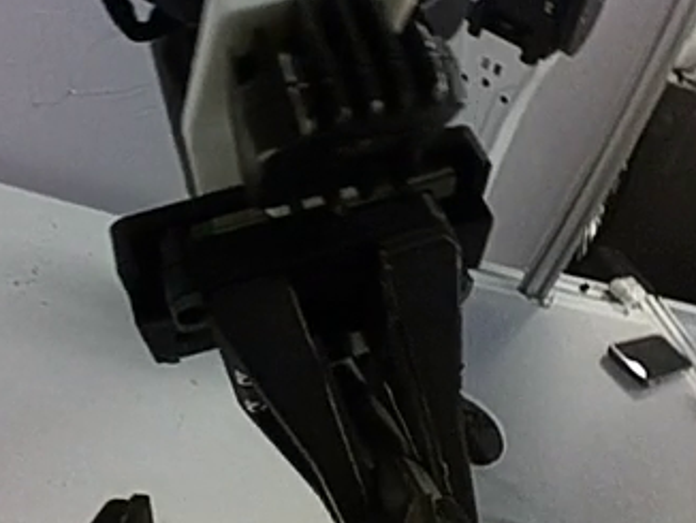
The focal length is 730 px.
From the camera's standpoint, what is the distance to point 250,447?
1.851ft

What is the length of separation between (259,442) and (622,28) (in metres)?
0.580

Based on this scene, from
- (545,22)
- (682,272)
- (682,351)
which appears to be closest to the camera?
(545,22)

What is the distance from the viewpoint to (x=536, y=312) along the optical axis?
0.903 meters

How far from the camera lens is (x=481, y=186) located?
197mm

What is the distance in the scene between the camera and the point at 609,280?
1.101 meters

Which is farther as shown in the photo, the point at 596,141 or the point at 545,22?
the point at 596,141

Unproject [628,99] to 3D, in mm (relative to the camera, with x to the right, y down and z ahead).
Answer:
(334, -182, 800)

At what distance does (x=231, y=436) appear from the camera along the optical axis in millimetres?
566

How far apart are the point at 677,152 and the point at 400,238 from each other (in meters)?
1.502

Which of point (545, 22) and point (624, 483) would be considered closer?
point (545, 22)

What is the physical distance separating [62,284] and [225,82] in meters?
0.565

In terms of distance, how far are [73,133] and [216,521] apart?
43.8 cm

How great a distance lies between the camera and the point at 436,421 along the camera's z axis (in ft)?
0.545

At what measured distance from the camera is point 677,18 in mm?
742

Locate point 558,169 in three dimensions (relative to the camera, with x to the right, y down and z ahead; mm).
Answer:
(252, -105, 840)

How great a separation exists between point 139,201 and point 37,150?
127mm

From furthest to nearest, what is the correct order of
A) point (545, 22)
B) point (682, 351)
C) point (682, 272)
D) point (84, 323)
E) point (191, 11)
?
point (682, 272), point (682, 351), point (84, 323), point (545, 22), point (191, 11)

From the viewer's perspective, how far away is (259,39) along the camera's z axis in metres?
0.110

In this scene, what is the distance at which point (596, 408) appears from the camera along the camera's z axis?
769mm

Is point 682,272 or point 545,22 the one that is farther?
point 682,272

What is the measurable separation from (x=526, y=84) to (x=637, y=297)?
0.624 m

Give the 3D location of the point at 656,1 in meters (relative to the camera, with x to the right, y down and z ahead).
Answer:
(0.356, -0.283, 0.737)
